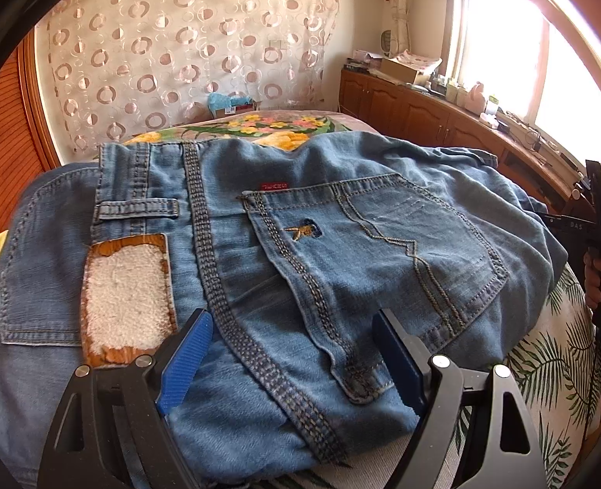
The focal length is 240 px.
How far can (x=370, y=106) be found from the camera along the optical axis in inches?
63.13

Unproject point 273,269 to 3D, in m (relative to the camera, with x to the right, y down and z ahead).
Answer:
(-0.014, 0.013, 0.127)

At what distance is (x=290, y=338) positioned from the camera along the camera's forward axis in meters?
0.106

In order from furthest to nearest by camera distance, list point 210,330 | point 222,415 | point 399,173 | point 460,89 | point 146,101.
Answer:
point 146,101 → point 460,89 → point 399,173 → point 210,330 → point 222,415

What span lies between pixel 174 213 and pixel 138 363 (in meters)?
0.102

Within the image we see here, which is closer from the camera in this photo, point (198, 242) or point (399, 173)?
point (198, 242)

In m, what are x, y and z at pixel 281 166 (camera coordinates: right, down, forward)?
(-0.014, -0.057, 0.167)

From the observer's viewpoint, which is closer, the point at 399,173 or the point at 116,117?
the point at 399,173

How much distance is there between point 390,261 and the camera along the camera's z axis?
134 mm

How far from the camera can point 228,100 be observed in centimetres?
147.9

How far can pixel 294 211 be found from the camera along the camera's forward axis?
0.510ft

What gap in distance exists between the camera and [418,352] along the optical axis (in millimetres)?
74

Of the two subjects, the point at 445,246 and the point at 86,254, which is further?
the point at 445,246

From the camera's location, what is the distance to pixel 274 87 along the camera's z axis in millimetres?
1587

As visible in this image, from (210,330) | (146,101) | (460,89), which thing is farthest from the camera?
(146,101)

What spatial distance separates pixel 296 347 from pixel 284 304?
0.023m

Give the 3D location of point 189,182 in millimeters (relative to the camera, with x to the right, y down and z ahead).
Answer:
(-78, -45, 153)

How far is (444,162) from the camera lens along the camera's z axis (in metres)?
0.252

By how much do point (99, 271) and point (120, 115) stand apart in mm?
1890

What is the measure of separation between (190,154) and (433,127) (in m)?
1.505

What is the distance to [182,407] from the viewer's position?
7.4cm

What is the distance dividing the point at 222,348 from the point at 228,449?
0.157 ft

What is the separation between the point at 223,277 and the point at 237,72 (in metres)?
1.889
